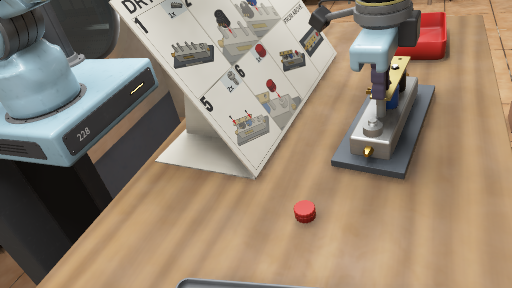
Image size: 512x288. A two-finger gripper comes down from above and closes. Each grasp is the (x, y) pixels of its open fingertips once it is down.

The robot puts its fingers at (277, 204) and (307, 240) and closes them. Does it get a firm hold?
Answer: No

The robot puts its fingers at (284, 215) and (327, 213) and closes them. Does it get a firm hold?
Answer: Yes

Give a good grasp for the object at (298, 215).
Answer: [[286, 217], [324, 211]]

